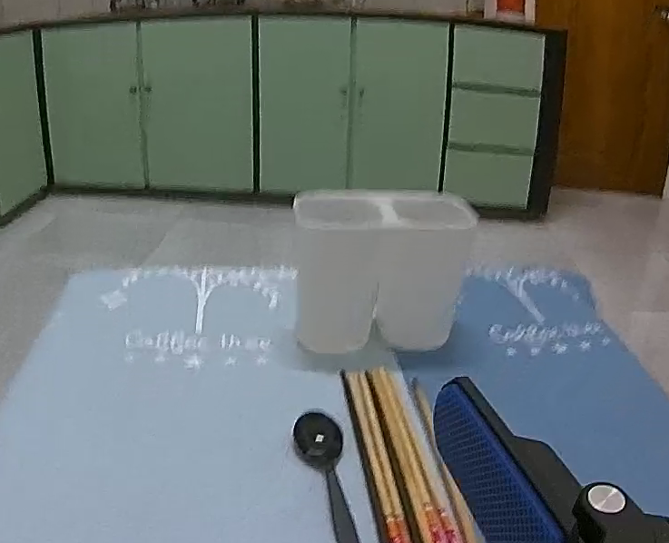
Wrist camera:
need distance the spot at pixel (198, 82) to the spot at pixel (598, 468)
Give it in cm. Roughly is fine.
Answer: Looks like 198 cm.
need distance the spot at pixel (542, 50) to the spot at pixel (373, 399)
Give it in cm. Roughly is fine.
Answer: Looks like 187 cm.
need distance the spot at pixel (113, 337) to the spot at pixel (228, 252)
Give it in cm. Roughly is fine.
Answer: Looks like 136 cm.
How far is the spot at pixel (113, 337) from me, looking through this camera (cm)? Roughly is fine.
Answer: Roughly 47 cm from the viewpoint.
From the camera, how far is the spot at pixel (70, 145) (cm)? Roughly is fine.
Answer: About 213 cm.
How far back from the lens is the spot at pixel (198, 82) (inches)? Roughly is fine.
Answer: Estimated at 79 in.
